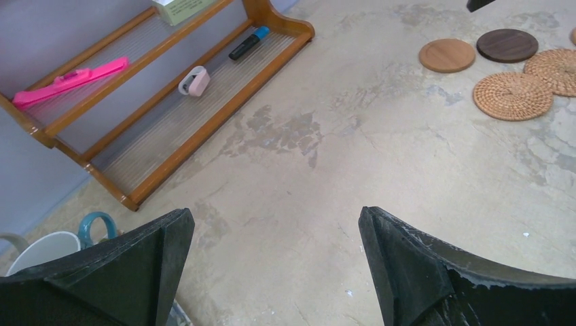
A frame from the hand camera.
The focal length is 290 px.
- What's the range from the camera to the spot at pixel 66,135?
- 504 millimetres
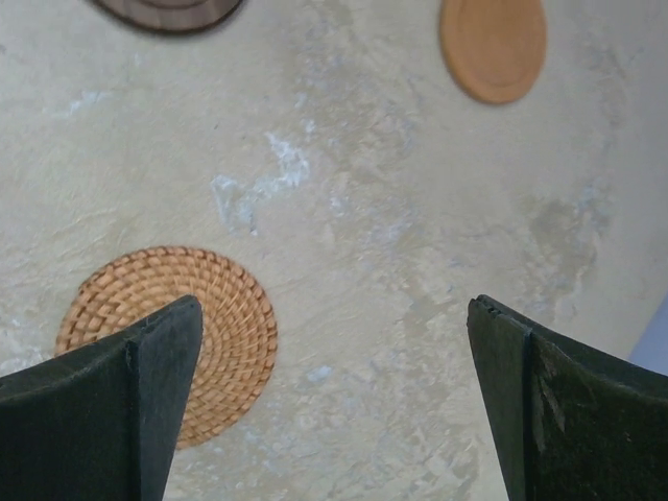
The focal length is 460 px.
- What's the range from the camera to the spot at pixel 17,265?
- 202 millimetres
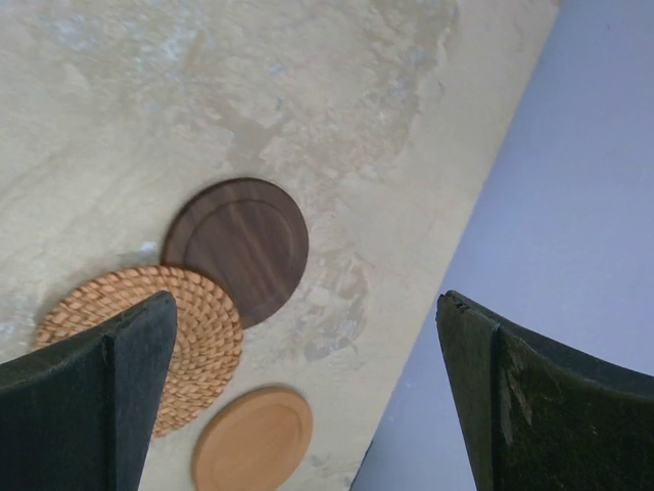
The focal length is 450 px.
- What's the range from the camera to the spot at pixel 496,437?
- 103 millimetres
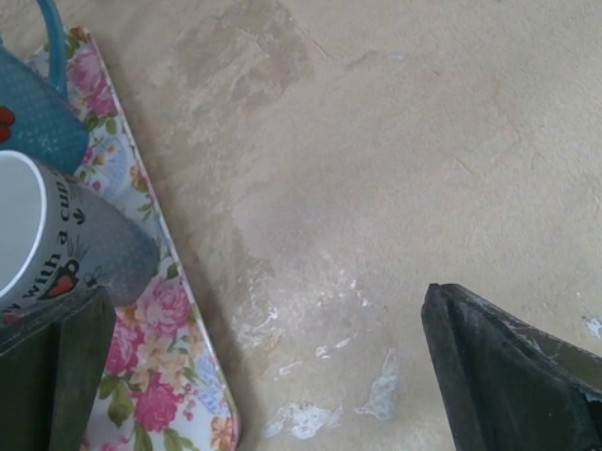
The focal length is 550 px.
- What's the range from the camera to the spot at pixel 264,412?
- 252 millimetres
